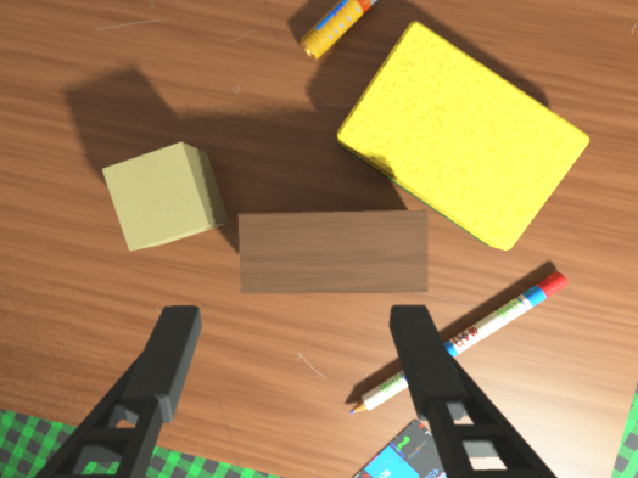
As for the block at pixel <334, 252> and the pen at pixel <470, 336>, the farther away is the pen.
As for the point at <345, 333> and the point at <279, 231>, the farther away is the point at <345, 333>.
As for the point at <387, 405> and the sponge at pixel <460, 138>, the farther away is the point at <387, 405>.
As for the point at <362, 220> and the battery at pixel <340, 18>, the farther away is the battery at pixel <340, 18>.
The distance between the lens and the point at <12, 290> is 10.8 inches.
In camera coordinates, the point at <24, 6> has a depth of 10.3 inches.
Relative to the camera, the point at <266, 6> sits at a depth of 10.1 inches.
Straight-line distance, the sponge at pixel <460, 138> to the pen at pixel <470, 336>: 4.5 inches.
